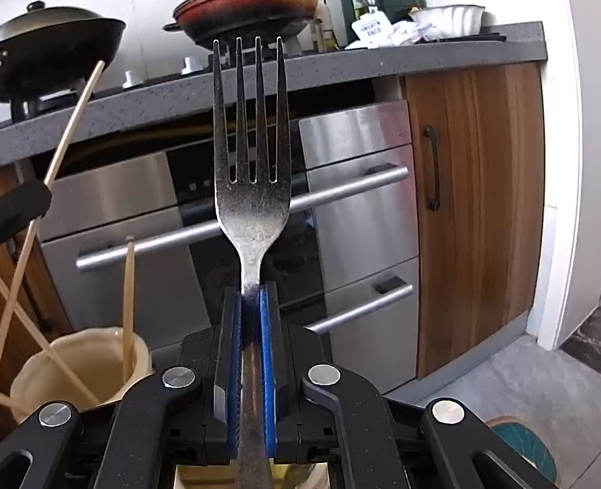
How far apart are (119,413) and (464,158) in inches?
29.85

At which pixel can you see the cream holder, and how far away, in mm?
(51, 372), 189 mm

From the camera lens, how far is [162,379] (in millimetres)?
79

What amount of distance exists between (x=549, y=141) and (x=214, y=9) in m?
0.800

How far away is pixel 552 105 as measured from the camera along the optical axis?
75.6cm

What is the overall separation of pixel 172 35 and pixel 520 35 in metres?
0.890

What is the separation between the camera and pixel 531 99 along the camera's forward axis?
0.760 meters

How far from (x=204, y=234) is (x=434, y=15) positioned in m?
0.710

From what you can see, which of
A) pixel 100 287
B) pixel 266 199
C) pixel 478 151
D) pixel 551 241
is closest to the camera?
pixel 266 199

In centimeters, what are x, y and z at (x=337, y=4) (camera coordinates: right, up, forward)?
(12.4, 68.0, 100.1)

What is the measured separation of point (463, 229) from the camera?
2.518 ft

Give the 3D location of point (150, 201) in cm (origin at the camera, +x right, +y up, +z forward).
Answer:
(-19.8, 5.4, 50.2)

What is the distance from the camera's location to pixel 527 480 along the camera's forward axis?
0.176ft

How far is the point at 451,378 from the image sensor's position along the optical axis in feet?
3.105

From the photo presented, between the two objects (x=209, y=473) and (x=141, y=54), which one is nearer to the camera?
(x=209, y=473)

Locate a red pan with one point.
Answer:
(252,8)

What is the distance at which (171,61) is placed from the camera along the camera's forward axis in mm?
944

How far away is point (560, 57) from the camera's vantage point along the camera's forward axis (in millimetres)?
680

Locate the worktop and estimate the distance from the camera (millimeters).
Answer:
(187, 90), 449 millimeters

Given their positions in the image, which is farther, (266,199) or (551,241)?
(551,241)

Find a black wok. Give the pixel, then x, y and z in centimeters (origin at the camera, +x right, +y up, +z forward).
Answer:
[44, 51], at (-43.0, 32.2, 51.8)
